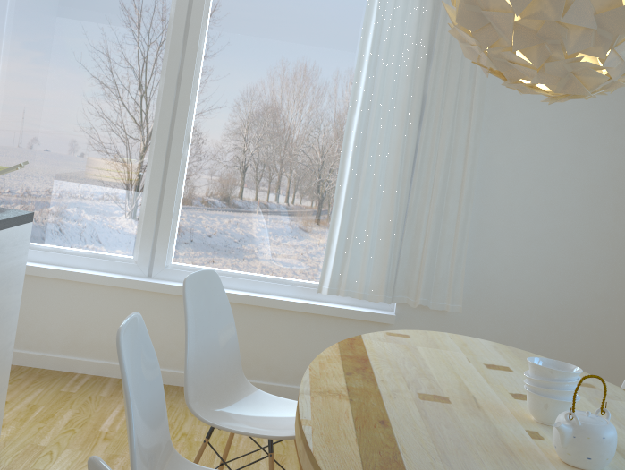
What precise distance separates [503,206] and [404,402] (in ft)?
7.87

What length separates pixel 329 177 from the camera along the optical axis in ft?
14.5

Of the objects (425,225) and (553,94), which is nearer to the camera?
(553,94)

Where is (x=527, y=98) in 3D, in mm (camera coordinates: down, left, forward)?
(-754, -1200, 4308)

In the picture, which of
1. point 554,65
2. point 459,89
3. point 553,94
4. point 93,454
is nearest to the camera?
point 554,65

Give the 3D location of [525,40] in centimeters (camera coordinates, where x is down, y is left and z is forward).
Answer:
(-46, -51, 184)

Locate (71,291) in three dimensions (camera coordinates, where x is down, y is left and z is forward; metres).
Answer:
(0.30, 1.29, 4.38)

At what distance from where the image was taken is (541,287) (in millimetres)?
4422

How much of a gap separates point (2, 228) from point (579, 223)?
2.99 m

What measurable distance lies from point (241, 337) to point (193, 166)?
3.18ft

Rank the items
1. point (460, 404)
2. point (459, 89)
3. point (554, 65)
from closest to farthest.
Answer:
1. point (554, 65)
2. point (460, 404)
3. point (459, 89)

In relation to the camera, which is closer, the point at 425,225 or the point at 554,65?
the point at 554,65

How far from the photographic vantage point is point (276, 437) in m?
2.53

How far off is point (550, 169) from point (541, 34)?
105 inches

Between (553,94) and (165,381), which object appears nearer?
(553,94)

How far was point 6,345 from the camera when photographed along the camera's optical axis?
3.27 m

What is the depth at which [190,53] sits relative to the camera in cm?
431

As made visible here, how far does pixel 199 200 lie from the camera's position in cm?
443

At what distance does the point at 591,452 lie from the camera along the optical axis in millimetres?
1842

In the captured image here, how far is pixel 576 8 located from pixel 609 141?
2.81 meters

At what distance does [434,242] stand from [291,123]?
103 cm

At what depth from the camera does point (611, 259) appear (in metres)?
4.41

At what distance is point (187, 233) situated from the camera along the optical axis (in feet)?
14.6
